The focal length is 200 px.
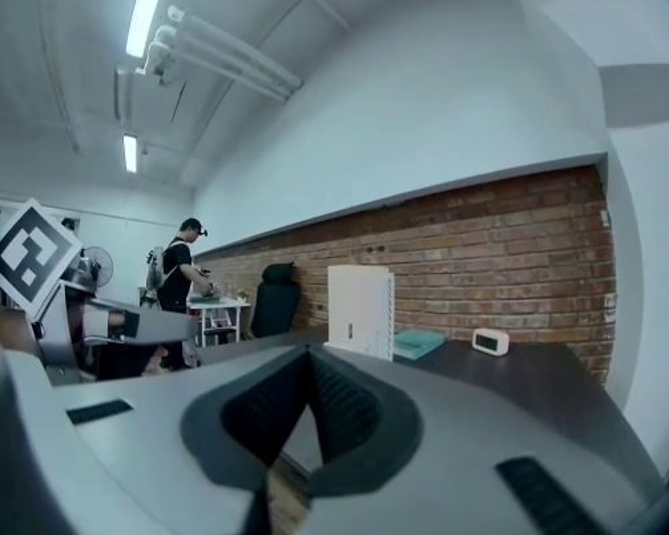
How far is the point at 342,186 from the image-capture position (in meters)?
1.10

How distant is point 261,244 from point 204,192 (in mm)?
2542

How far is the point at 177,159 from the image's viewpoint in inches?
109.14

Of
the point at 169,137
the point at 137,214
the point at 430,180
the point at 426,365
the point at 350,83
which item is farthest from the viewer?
the point at 137,214

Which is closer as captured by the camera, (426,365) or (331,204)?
(426,365)

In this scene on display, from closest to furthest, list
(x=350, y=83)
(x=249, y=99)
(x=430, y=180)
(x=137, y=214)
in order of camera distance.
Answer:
(x=430, y=180)
(x=350, y=83)
(x=249, y=99)
(x=137, y=214)

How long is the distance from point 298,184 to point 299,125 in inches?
22.41

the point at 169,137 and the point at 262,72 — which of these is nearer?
the point at 262,72

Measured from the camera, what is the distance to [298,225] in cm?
140.8

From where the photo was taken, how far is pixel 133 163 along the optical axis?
7.023 ft

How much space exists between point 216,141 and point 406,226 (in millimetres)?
3217

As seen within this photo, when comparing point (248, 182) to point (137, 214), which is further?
point (137, 214)

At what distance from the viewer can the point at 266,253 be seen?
1.82m

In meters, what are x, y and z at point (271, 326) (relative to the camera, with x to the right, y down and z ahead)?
(-0.434, 0.427, 1.367)

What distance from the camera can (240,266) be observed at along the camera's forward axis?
2194mm

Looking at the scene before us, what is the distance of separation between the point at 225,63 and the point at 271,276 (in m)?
2.24

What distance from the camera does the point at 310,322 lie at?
1.40 m

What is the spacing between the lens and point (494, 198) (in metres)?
0.73

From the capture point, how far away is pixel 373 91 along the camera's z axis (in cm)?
95.8

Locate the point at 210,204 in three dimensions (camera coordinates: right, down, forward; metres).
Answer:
(-2.031, -1.013, 2.823)

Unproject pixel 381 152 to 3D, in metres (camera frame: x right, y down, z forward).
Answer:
(0.256, -0.593, 0.942)

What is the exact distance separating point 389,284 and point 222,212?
2.53 meters

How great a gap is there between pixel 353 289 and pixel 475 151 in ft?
2.50
